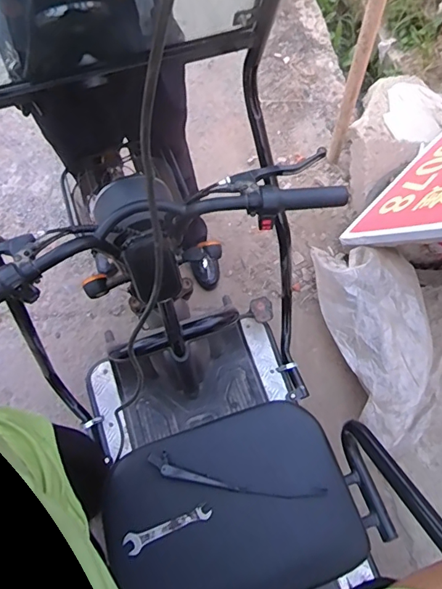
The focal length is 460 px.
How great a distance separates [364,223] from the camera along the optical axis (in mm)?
1550

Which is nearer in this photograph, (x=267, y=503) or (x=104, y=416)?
(x=267, y=503)

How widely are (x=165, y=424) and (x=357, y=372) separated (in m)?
0.62

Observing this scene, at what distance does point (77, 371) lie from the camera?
165.3cm

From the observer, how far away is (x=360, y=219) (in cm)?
161.4

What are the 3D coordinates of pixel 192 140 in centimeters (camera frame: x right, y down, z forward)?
(-12.4, -66.1, 197.0)

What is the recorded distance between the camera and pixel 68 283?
1.78 m

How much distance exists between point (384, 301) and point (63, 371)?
1133 millimetres

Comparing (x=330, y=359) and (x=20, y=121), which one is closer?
(x=330, y=359)

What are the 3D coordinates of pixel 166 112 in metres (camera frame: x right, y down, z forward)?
(-0.125, -0.419, 1.060)

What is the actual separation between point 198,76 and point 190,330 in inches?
56.92

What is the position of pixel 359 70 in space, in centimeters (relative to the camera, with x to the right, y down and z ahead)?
(44.6, -71.9, 148.0)

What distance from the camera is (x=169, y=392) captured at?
53.55 inches

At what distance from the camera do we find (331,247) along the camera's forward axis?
169.2 centimetres

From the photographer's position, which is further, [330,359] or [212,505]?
[330,359]

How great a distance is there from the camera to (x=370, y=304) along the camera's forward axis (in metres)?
1.45

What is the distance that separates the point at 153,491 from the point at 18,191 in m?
1.53

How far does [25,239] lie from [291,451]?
61.4 cm

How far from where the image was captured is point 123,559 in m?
0.83

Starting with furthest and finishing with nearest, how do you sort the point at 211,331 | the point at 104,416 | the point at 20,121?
the point at 20,121
the point at 104,416
the point at 211,331

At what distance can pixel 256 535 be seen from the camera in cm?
82.0

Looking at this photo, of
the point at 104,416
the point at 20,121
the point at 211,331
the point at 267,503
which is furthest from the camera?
the point at 20,121

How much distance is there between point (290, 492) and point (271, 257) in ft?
3.31
